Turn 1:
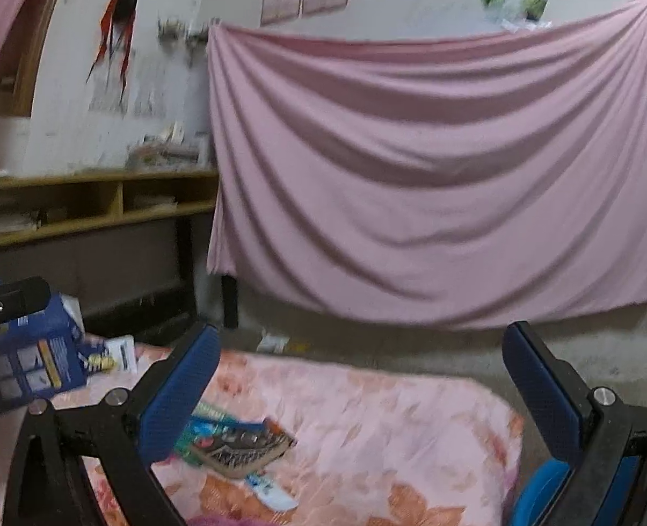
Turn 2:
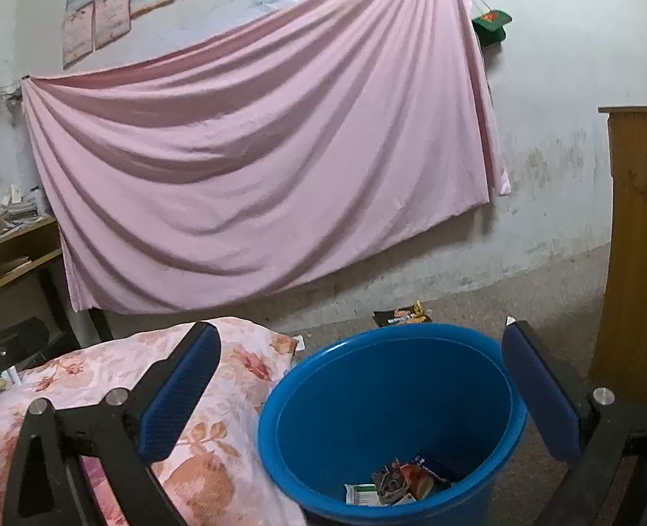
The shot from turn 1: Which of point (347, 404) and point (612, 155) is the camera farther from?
point (612, 155)
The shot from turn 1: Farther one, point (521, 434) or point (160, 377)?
point (521, 434)
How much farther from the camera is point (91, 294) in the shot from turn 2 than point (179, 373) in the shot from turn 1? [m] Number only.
1.07
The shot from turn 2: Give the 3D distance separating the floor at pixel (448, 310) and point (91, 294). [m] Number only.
1.48
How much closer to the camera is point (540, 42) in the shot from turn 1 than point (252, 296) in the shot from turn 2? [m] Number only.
0.47
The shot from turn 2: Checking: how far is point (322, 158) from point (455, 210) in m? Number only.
0.51
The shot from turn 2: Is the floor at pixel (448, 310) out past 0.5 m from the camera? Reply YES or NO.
YES
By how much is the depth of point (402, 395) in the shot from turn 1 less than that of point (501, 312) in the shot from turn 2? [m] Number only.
0.79
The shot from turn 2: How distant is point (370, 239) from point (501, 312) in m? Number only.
0.57
